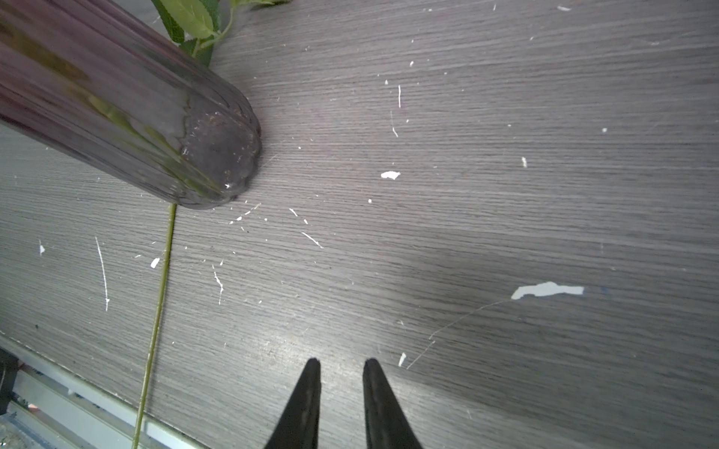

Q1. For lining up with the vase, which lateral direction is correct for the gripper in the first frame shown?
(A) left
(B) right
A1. (A)

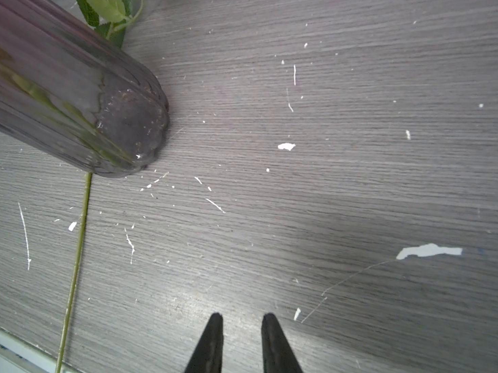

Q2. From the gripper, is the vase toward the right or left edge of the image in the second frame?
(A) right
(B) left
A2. (B)

